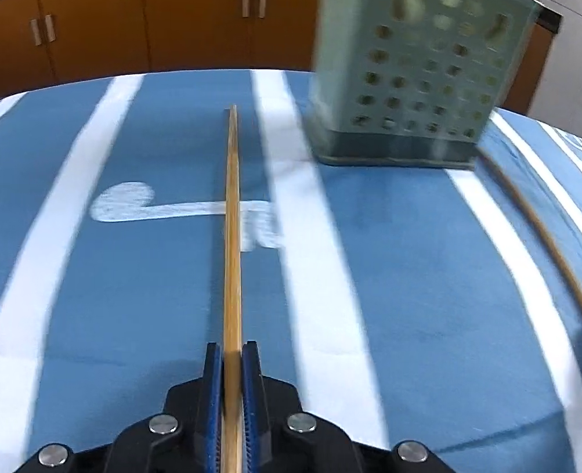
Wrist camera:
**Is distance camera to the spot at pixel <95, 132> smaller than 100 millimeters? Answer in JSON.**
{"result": false}

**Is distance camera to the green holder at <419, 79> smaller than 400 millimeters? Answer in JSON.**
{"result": true}

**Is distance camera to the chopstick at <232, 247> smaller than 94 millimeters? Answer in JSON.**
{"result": false}

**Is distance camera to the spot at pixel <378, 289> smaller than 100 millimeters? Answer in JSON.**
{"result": false}

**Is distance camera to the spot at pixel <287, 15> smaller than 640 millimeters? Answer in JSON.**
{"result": false}

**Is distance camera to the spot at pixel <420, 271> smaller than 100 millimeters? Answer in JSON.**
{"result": false}

